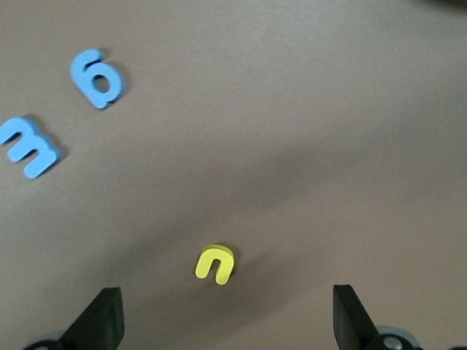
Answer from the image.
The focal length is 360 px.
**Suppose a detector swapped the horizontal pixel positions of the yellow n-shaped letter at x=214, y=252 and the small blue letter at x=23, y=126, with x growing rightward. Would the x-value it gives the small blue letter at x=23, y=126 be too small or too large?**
Too large

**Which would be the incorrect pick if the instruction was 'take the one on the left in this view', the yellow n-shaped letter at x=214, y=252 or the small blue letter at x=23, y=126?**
The yellow n-shaped letter

